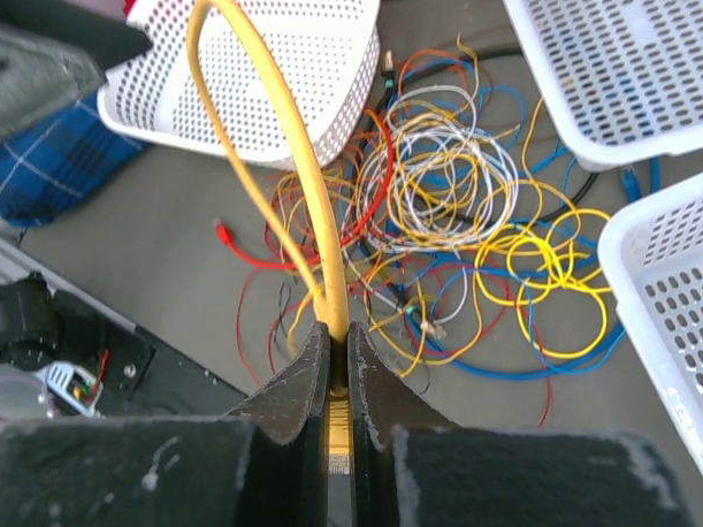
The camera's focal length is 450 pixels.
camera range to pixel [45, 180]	60.0 cm
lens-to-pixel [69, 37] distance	26.1 cm
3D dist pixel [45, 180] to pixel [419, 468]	71.5 cm
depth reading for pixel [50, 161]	59.8 cm
